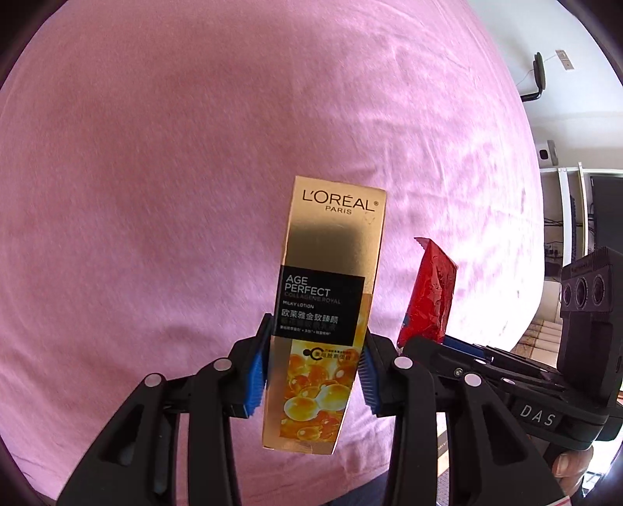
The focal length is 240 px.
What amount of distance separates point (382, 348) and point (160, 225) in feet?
0.470

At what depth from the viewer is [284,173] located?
0.157m

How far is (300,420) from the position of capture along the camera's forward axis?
0.288ft

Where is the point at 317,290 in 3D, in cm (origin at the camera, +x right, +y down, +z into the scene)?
(0.2, 1.1, 8.6)

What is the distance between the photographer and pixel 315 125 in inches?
6.36

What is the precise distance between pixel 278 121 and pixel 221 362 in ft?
0.514

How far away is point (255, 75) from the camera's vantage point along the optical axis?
13.9 cm

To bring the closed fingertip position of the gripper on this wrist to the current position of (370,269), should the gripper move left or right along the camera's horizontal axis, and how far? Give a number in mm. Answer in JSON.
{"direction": "right", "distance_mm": 22}

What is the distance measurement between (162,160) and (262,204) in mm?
77

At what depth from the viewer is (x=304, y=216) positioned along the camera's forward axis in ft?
0.280

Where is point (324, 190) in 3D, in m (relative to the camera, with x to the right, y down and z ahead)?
(0.004, -0.025, 0.085)

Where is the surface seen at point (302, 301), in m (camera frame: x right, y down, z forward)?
(-0.004, 0.015, 0.086)

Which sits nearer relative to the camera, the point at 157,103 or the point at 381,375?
the point at 381,375

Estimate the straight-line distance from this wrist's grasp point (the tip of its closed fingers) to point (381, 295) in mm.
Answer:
92

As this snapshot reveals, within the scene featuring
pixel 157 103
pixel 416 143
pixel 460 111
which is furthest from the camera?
pixel 460 111

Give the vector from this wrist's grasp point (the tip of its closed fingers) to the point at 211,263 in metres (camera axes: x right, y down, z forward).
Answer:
(-0.065, -0.033, 0.015)

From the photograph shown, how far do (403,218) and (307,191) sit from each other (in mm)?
146

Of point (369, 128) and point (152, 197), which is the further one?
point (369, 128)

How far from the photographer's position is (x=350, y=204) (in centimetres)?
8.6

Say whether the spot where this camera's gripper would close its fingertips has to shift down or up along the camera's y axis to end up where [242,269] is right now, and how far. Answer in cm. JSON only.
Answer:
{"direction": "up", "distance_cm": 2.9}

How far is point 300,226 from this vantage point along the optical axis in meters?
0.085

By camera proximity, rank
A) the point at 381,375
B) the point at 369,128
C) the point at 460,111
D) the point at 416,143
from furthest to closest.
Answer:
the point at 460,111
the point at 416,143
the point at 369,128
the point at 381,375

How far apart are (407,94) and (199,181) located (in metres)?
0.225

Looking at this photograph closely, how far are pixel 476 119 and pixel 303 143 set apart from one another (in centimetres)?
31.9

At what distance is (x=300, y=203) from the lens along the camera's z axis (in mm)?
85

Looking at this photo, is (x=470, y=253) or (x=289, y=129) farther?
(x=470, y=253)

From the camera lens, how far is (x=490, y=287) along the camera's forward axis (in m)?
0.299
